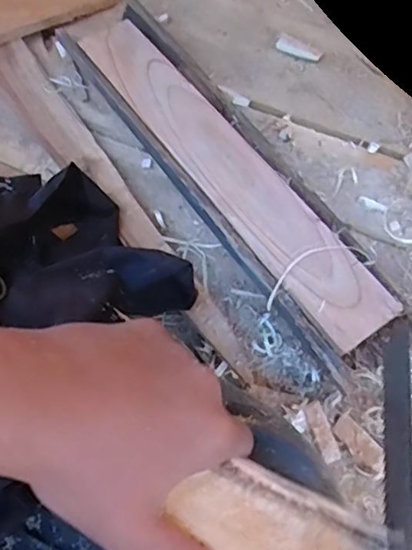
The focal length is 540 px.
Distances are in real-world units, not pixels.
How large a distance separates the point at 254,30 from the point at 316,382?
391mm

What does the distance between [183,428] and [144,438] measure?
1.8cm

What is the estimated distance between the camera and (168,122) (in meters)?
0.489

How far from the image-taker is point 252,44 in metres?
0.594

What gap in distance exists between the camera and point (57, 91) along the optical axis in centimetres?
54.4

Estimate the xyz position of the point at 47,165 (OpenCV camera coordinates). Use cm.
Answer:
(-16.1, -11.1, 53.0)

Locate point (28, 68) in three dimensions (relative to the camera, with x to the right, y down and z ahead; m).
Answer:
(-0.187, -0.218, 0.547)

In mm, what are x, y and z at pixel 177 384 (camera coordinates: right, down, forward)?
(-13, 48, 236)

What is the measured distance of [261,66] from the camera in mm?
581

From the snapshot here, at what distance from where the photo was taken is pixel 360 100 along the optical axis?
574 mm

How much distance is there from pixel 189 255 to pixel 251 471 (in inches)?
10.43

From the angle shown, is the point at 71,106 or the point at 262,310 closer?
the point at 262,310

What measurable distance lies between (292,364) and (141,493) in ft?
0.914

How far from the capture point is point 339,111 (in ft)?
1.873

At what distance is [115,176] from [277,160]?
0.501 ft

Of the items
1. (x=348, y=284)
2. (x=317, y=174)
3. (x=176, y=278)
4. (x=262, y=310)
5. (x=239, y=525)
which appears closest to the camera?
(x=239, y=525)

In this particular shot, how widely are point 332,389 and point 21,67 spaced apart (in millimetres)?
441

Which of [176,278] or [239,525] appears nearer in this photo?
[239,525]

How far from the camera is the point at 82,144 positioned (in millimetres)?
512

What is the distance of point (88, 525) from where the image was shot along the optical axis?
0.214 m

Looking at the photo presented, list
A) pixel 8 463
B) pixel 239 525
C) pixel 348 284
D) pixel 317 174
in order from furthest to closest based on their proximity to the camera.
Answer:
1. pixel 317 174
2. pixel 348 284
3. pixel 239 525
4. pixel 8 463

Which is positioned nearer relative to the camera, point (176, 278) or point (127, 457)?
point (127, 457)

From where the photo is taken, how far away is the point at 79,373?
0.709 ft
